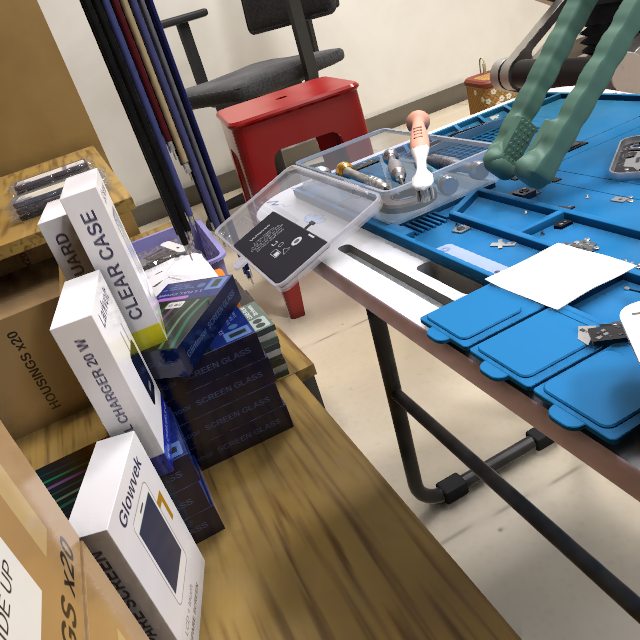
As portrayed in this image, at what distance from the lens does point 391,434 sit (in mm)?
914

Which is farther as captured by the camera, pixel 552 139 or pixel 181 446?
pixel 181 446

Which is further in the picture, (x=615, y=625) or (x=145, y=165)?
(x=145, y=165)

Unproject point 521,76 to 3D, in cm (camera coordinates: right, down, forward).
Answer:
(32.6, -39.4, 95.2)

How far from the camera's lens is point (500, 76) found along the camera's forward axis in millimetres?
990

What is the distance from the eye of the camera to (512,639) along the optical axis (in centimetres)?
46.1

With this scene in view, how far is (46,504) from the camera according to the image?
376mm

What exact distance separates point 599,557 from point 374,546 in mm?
271

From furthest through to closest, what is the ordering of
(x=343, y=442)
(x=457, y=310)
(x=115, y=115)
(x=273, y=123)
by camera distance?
(x=115, y=115), (x=273, y=123), (x=343, y=442), (x=457, y=310)

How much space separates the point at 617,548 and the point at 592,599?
0.072 meters

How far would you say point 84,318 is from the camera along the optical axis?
1.601 ft

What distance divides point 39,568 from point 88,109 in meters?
2.190

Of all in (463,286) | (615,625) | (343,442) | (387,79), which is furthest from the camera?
(387,79)

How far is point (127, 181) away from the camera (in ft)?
7.610

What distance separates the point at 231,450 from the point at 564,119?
543 millimetres

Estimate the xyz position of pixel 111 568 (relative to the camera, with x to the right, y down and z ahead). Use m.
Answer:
(-0.158, 0.188, 0.445)

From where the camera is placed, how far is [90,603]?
1.202ft

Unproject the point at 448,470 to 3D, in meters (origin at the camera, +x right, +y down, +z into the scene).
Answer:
(0.179, 0.210, 0.819)

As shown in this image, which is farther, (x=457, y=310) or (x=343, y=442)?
(x=343, y=442)

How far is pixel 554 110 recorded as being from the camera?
576 mm

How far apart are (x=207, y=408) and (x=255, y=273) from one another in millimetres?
952

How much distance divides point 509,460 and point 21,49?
1.516m

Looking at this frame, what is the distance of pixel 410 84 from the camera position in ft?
8.717
